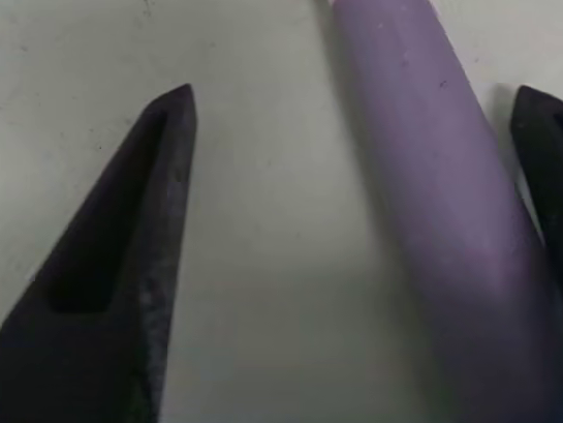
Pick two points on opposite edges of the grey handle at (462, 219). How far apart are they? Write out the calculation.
Physical span ≈ 2.1 cm
Opposite edges: (398, 241), (520, 201)
Span in the image = √((520 − 398)² + (241 − 201)²) = 128 px
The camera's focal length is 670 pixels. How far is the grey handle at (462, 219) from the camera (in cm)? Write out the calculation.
Depth = focal length × physical span ÷ span in the image = 670 × 2.1 ÷ 128 = 11.0 cm
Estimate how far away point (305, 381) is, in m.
0.12
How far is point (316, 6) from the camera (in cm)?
13.7
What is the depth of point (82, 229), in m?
0.10
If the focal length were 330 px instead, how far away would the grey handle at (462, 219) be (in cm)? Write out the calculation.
Depth = focal length × physical span ÷ span in the image = 330 × 2.1 ÷ 128 = 5.4 cm
